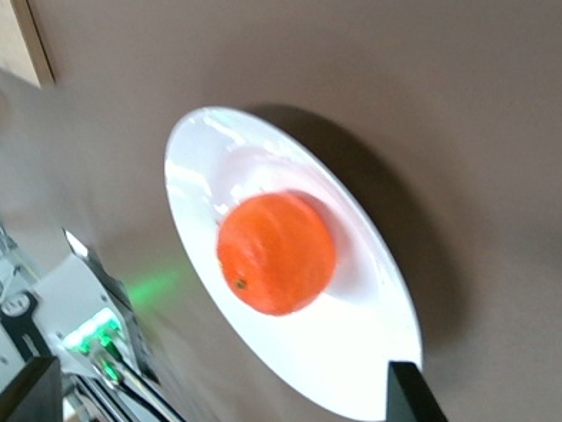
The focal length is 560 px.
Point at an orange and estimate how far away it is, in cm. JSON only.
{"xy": [276, 246], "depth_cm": 29.9}
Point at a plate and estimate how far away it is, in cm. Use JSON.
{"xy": [333, 348], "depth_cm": 35.3}
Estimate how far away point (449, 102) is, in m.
0.229
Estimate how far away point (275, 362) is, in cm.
40.7
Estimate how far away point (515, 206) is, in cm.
22.7
